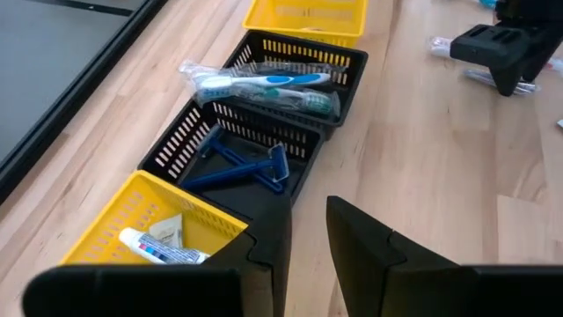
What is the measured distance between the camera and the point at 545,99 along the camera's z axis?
342 millimetres

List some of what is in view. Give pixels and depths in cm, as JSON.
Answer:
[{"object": "yellow basket", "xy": [114, 238], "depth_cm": 26.5}, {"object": "small toothpaste tube", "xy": [159, 248], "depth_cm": 25.1}, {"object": "black basket", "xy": [180, 145], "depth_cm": 31.3}]

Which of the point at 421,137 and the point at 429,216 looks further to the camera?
the point at 421,137

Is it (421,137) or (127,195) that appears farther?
(421,137)

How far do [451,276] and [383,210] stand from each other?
0.876 feet

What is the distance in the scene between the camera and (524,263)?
0.257 meters

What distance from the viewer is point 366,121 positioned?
34.6 cm

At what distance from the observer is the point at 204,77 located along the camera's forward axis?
11.42 inches

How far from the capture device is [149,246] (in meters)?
0.253

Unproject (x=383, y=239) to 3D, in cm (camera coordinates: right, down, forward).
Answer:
(2.4, 1.9, 6.9)

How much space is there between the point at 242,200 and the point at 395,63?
0.276m

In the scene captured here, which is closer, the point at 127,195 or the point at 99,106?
the point at 127,195

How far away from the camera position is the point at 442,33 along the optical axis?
1.344 feet

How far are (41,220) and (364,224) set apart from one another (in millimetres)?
378

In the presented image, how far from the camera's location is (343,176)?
0.312m

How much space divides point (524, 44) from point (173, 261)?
372 mm

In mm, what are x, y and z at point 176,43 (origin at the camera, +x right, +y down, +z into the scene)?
(-169, -184, 444)

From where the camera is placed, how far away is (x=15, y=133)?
4.843ft
